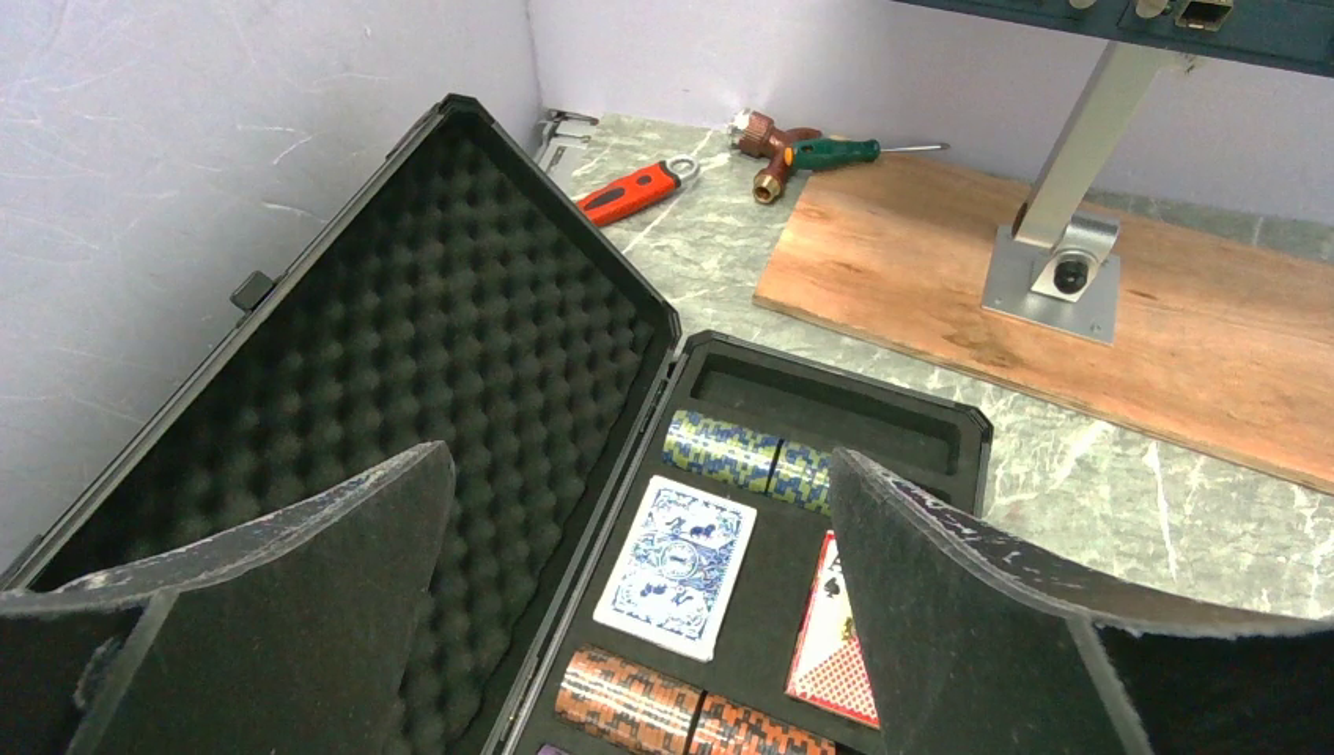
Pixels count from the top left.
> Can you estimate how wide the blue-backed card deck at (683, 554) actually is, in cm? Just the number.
6.4
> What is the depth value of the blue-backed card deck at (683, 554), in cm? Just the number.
38.4
